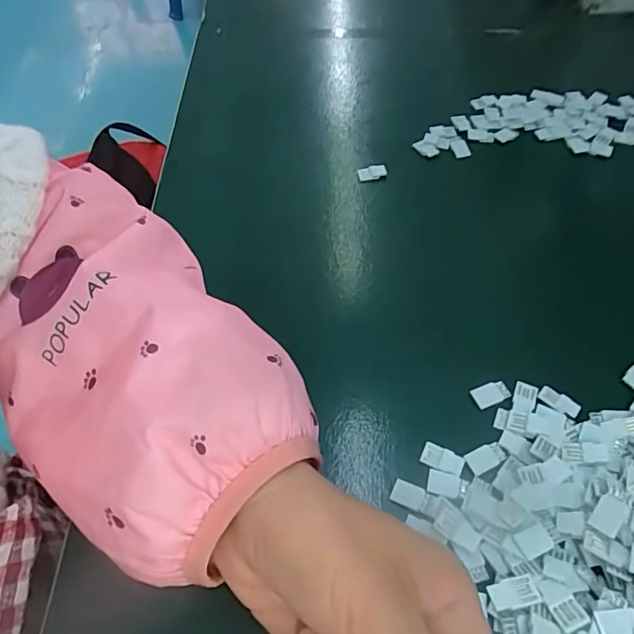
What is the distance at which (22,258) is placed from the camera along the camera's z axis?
232 mm

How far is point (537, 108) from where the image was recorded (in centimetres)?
41.9

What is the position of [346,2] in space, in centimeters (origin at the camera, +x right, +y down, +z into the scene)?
(3.3, -35.5, 55.7)

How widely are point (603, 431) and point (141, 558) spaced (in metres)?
0.225

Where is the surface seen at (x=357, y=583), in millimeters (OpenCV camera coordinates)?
(13, 83, 156)

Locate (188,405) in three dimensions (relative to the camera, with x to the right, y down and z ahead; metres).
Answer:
(-0.047, 0.032, 0.181)

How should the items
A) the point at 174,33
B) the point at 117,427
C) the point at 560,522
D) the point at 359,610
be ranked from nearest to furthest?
the point at 359,610
the point at 117,427
the point at 560,522
the point at 174,33

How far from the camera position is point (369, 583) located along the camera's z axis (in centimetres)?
15.5

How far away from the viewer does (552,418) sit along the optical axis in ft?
0.857

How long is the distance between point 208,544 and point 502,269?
0.385 m

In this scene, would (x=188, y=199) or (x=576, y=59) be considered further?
(x=576, y=59)

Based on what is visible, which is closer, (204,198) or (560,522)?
(560,522)

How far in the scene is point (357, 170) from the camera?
378mm

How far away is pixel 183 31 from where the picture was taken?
2.103 metres

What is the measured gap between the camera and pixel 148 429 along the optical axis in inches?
6.88

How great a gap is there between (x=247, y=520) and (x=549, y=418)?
17.0 centimetres

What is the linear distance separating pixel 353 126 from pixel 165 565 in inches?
13.89

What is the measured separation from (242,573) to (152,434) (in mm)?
63

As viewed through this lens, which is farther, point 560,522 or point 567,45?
point 567,45

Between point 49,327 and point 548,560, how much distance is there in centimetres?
24.3

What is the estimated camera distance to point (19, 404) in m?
0.226

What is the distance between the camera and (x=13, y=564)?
0.654ft

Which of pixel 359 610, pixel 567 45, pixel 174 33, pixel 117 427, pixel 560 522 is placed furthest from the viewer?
pixel 174 33
